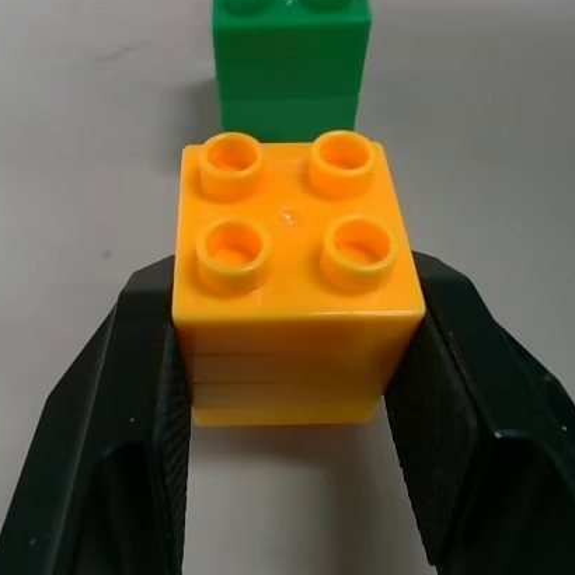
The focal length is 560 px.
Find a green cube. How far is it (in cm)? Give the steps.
Location: (289, 34)
Edge pixels: (214, 15), (369, 10)
Size in pixels = sqrt((369 - 214)^2 + (15 - 10)^2) = 155 px
True size: about 3.2 cm
Distance from the camera = focal length * true size / size in pixels = 560 * 3.2 / 155 = 11.6 cm
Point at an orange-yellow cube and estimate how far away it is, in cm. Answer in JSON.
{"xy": [292, 275], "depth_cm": 7.3}
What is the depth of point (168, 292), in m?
0.08
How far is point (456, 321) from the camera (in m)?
0.07
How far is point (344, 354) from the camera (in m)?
0.08
